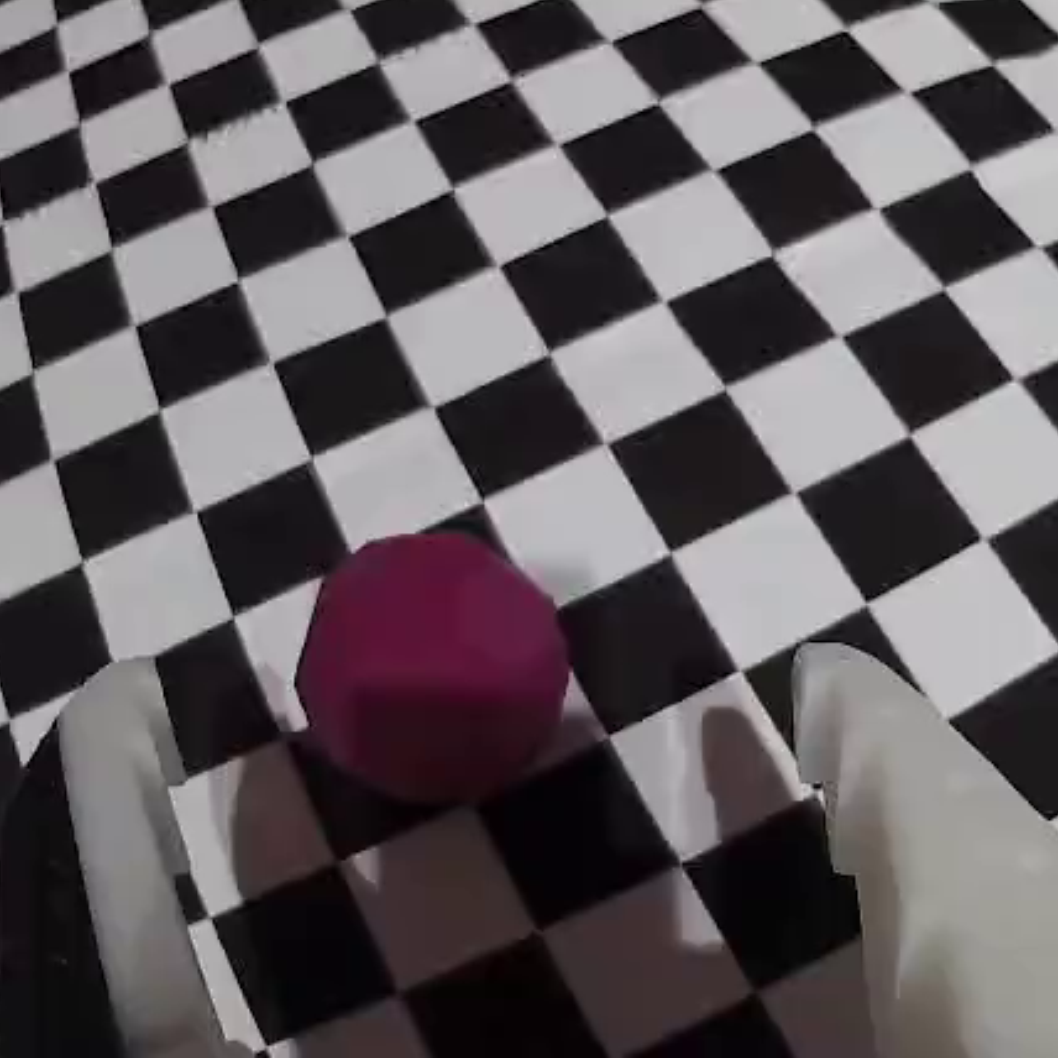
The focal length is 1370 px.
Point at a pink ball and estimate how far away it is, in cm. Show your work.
Location: (431, 673)
Edges: (398, 798), (472, 538)
Apparent size = √((472 − 398)² + (798 − 538)²) = 270 px
Actual size ≈ 3.3 cm
Depth = focal length × actual size / apparent size = 1370 × 3.3 / 270 = 16.7 cm
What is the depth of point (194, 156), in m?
0.24
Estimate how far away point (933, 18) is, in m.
0.25
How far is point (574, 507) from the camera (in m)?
0.20
